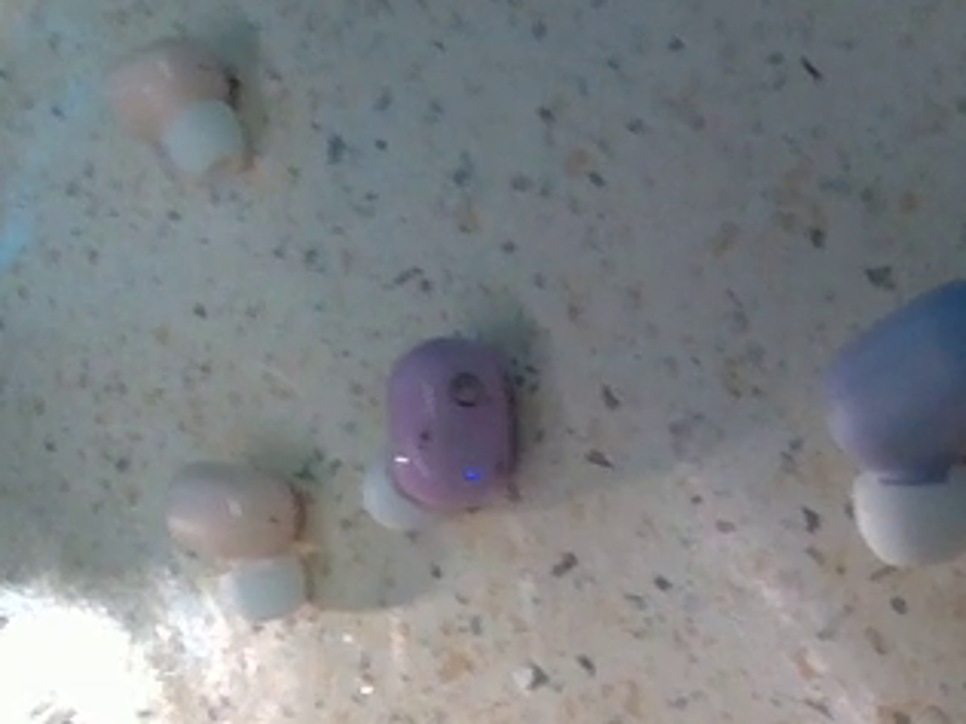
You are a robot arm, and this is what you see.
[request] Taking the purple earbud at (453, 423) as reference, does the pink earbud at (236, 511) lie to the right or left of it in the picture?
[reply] left
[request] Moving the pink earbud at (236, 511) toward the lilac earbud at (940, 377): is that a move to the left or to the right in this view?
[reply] right
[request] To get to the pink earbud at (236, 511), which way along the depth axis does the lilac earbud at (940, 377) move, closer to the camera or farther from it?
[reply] farther
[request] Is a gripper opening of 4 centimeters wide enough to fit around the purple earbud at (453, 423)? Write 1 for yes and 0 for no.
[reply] 1
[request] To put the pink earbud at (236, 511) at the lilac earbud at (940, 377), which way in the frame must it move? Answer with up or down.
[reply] up
